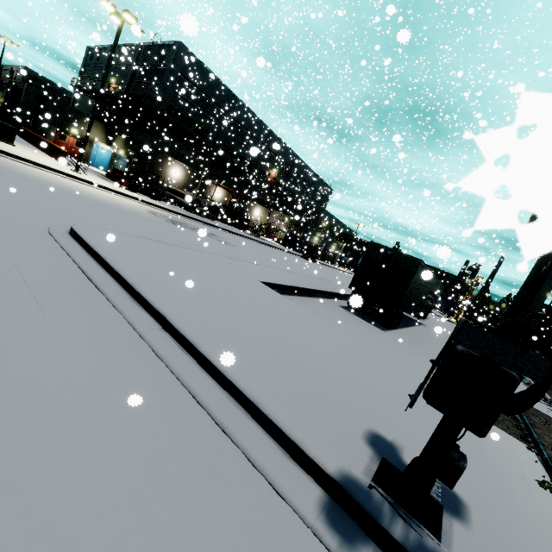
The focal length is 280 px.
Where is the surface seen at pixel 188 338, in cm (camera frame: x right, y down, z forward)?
(-128, 92, 405)

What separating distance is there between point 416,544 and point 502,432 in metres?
5.29

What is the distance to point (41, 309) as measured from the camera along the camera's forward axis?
3686 mm

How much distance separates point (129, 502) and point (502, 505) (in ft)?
14.1

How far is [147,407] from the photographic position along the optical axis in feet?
9.50

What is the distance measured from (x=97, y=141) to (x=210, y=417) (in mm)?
38237

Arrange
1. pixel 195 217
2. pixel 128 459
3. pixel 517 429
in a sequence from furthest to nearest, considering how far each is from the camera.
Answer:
pixel 195 217 → pixel 517 429 → pixel 128 459

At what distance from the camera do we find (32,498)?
181 cm

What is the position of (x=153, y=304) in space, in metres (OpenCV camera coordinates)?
(-2.03, 0.48, 4.60)

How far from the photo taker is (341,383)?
4828 millimetres

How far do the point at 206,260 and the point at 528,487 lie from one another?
9.09m

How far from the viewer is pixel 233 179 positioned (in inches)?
1561

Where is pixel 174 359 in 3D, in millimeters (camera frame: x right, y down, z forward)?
(-1376, 1130, 3746)

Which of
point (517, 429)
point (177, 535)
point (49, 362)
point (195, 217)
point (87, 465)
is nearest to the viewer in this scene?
point (177, 535)

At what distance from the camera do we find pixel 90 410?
8.45 feet

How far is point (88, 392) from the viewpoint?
2.75 m

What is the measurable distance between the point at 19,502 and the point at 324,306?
12.5 m

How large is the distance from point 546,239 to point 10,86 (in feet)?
156

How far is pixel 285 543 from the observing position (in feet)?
7.24

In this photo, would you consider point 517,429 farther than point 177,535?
Yes

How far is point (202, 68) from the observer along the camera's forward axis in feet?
98.7

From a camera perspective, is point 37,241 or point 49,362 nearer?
point 49,362
